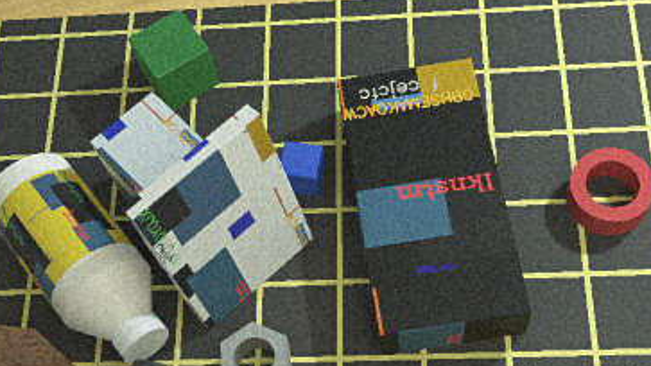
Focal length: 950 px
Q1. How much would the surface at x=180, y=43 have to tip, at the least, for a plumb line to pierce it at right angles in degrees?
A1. 0 degrees.

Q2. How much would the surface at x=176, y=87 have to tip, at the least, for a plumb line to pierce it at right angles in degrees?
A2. 90 degrees.

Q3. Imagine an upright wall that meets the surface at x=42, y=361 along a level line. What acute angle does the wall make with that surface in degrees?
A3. 11 degrees.

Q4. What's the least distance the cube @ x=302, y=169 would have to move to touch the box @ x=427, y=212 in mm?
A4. 15 mm.

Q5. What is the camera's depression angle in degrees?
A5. 61 degrees.

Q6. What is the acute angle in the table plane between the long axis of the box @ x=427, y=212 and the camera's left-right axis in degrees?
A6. 82 degrees.

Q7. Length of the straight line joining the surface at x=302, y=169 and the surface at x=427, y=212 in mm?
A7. 86 mm.

